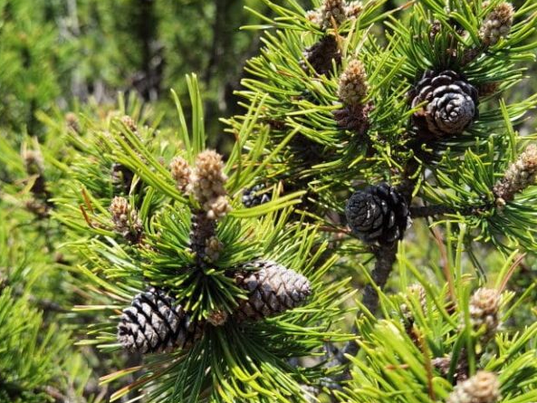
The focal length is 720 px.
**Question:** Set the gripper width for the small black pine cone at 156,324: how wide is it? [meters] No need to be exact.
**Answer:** 0.03 m

